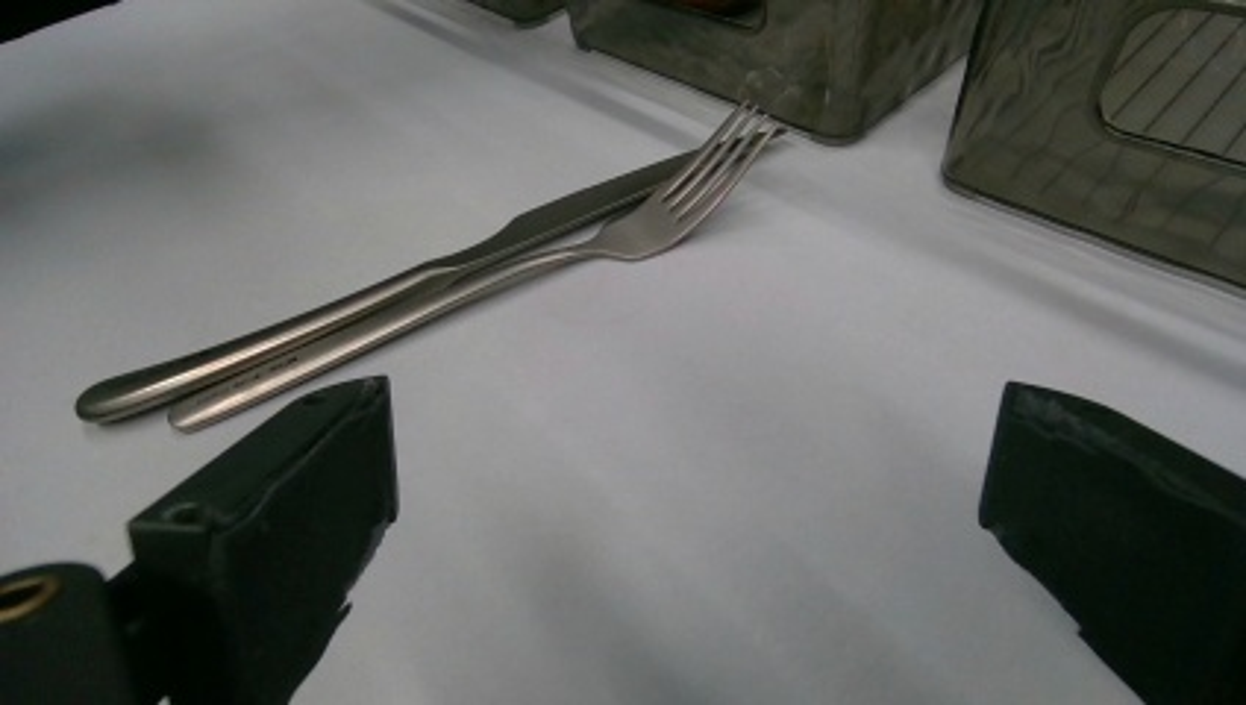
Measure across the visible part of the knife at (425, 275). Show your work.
Physical span ≈ 18.7 cm
Edges: (81, 413), (668, 179)
Span in the image = √((668 − 81)² + (413 − 179)²) = 632 px
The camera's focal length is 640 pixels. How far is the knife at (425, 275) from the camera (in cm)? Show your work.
Distance from the camera = focal length × physical span ÷ span in the image = 640 × 18.7 ÷ 632 = 18.9 cm
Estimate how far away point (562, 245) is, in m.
0.204
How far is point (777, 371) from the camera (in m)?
0.161
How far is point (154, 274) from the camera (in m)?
0.231
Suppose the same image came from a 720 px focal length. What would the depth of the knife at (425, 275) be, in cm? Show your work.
Distance from the camera = focal length × physical span ÷ span in the image = 720 × 18.7 ÷ 632 = 21.3 cm
